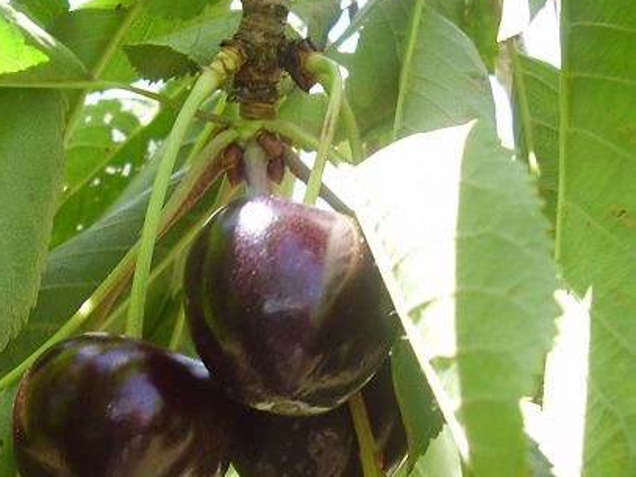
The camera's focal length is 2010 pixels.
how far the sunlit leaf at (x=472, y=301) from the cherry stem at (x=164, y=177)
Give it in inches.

about 2.2 in

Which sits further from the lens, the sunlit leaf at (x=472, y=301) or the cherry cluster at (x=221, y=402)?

the cherry cluster

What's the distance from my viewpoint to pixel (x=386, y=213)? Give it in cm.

about 21.2 cm

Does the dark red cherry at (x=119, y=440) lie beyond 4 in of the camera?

yes

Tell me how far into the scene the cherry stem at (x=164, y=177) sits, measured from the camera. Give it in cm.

about 23.9 cm

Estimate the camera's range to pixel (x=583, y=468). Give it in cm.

about 21.4 cm

